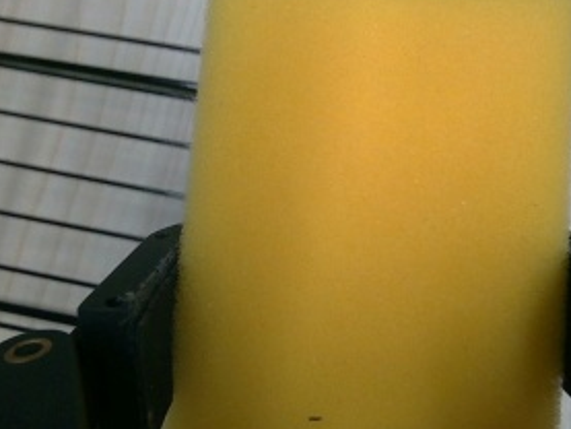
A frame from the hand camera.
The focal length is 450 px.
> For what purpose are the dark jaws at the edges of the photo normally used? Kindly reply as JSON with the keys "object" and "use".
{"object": "gripper jaws", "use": "grasping and holding objects"}
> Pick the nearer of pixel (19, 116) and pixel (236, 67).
pixel (236, 67)
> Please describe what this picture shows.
A large yellow object with a soft, sponge-like appearance is seen up close between dark gripper fingers, with a pale surface crossed by thin dark lines behind it.
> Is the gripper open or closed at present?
The gripper's fingers are apart, with a yellow object between them.
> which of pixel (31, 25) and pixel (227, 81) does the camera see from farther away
pixel (31, 25)
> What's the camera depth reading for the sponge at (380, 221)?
7.1cm
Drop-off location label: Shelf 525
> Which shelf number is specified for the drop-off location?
Shelf 525
